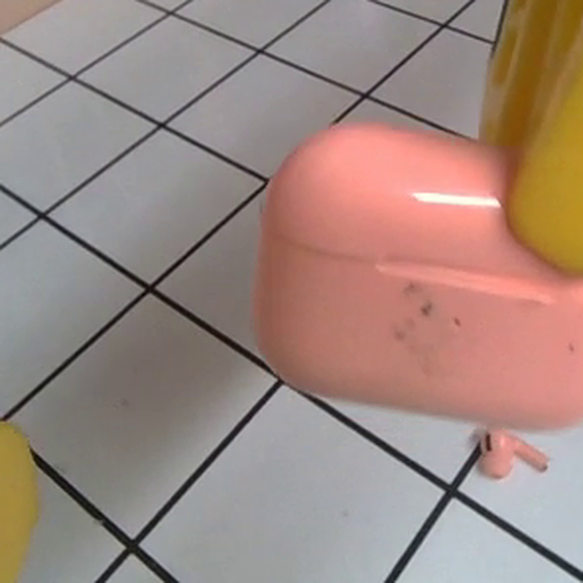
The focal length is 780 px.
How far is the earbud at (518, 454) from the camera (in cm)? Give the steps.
True span ≈ 2.9 cm
Edge pixels: (481, 454), (544, 454)
Apparent span = 544 - 481 = 63 px
Depth = focal length × true span / apparent span = 780 × 2.9 / 63 = 35.9 cm
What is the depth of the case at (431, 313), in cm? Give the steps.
True span ≈ 4.1 cm
Edge pixels: (389, 407), (502, 158)
Apparent span = √((502 - 389)² + (407 - 158)²) = 273 px
Depth = focal length × true span / apparent span = 780 × 4.1 / 273 = 11.7 cm
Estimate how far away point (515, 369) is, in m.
0.11
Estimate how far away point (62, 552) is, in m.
0.34
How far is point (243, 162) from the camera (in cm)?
50.3
